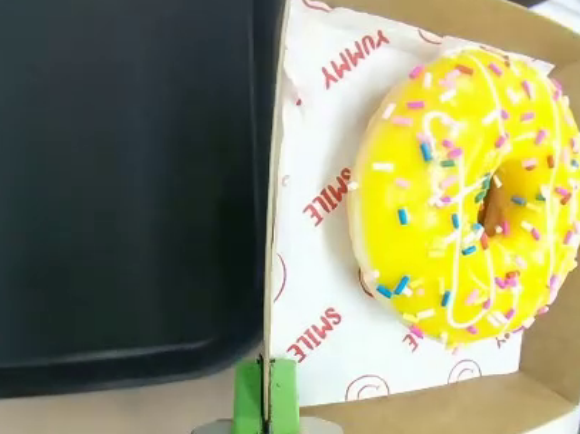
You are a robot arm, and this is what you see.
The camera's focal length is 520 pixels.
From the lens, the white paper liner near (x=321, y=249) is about 15 centimeters away.
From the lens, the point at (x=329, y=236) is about 15 centimeters away.
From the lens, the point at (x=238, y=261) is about 28 centimeters away.
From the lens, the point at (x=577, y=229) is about 14 centimeters away.
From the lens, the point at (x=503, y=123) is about 13 centimeters away.
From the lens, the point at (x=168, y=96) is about 26 centimeters away.
